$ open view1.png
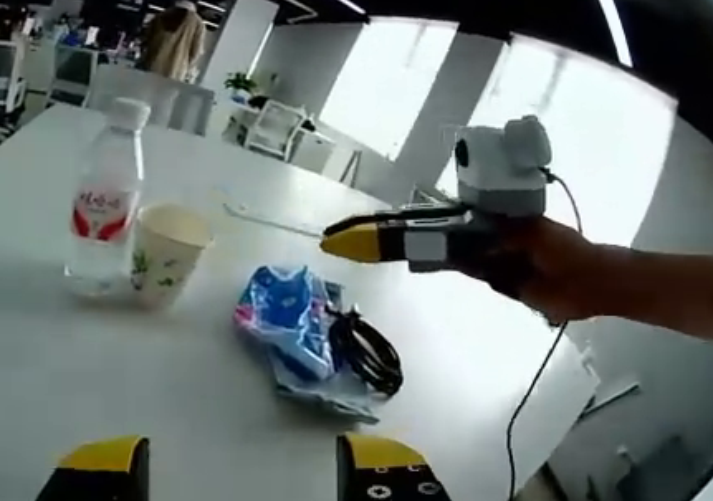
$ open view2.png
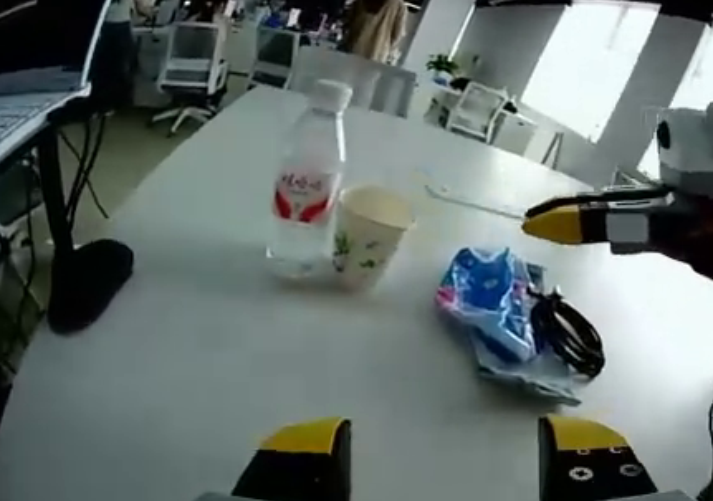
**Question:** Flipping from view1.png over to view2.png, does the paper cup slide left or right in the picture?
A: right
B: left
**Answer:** A: right

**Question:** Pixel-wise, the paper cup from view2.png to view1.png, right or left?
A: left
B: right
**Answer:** A: left

